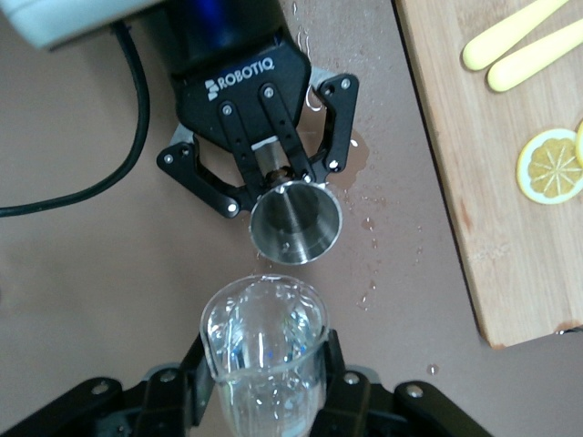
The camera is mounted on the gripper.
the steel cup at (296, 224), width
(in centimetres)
About 4.5 centimetres.
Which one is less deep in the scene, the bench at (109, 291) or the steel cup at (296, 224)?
The steel cup.
